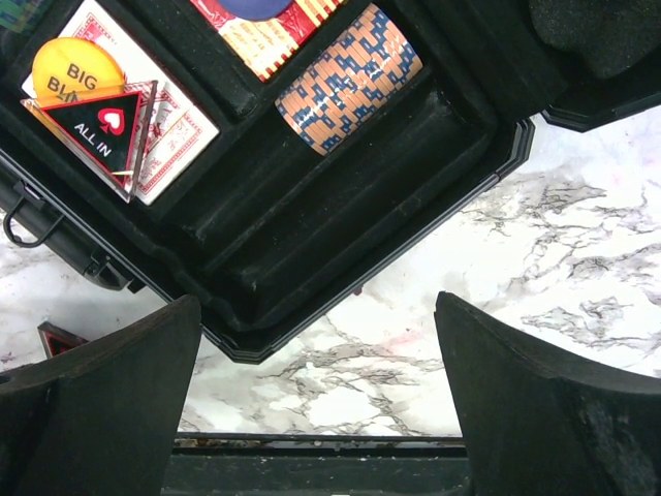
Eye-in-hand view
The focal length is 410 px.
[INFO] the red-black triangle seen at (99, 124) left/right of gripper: Left
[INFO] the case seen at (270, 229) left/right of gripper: Left
